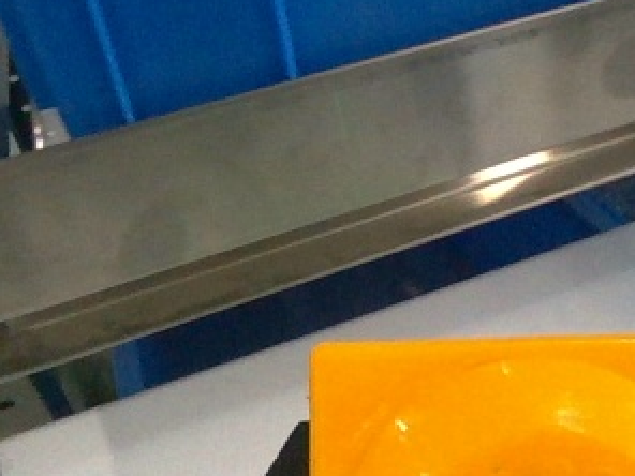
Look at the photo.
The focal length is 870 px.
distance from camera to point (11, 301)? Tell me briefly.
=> Point (11, 301) has a depth from the camera of 352 mm.
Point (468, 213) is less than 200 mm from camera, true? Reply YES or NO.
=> NO.
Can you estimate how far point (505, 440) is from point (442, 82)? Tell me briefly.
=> A string stretched from point (442, 82) to point (505, 440) would measure 306 mm.
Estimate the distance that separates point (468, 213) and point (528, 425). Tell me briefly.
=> The vector from point (468, 213) to point (528, 425) has a length of 347 mm.
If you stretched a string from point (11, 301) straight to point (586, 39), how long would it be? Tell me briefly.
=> As the crow flies, point (11, 301) to point (586, 39) is 262 mm.
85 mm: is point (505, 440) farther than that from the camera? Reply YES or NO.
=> NO.
